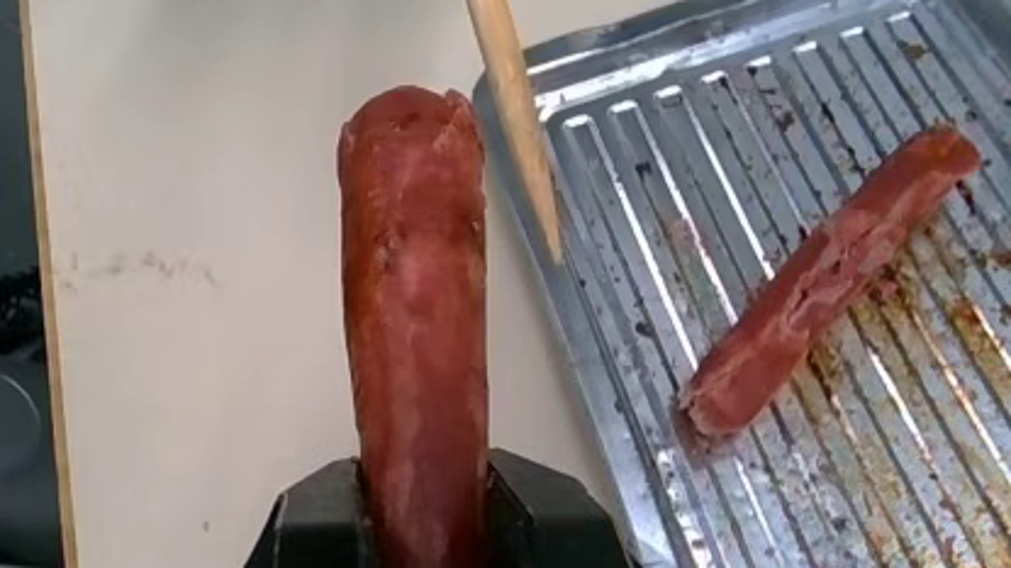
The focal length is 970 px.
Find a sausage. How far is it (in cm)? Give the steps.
Pixel: (846, 252)
Endpoints: (795, 253), (850, 301)
Size in pixels = sqrt((850 - 795)^2 + (301 - 253)^2) = 73 px
Actual size: about 1.5 cm
Distance = focal length * actual size / size in pixels = 970 * 1.5 / 73 = 19.9 cm
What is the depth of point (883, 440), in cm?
20.4
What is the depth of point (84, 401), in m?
0.261
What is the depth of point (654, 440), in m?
0.211
